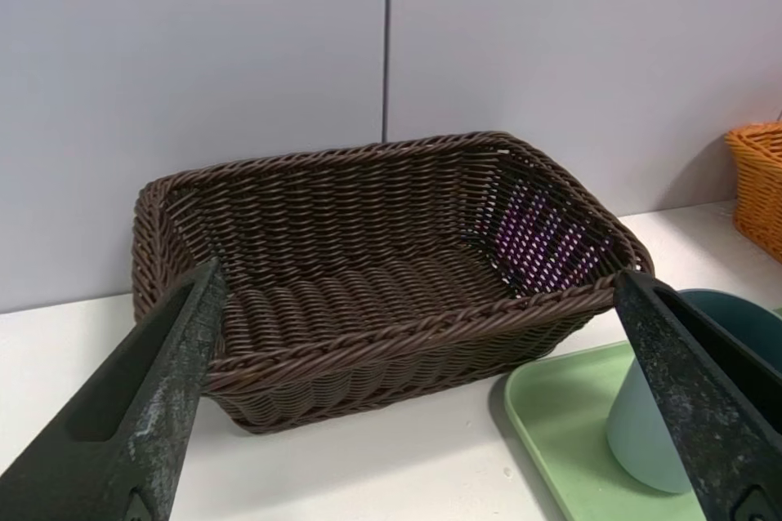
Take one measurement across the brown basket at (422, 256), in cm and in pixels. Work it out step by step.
True size ≈ 18.9 cm
Opposite edges: (364, 146), (414, 396)
Size in the image = √((414 - 364)² + (396 - 146)²) = 255 px
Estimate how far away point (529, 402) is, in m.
0.351
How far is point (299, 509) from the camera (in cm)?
29.7
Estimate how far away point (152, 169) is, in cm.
37.1
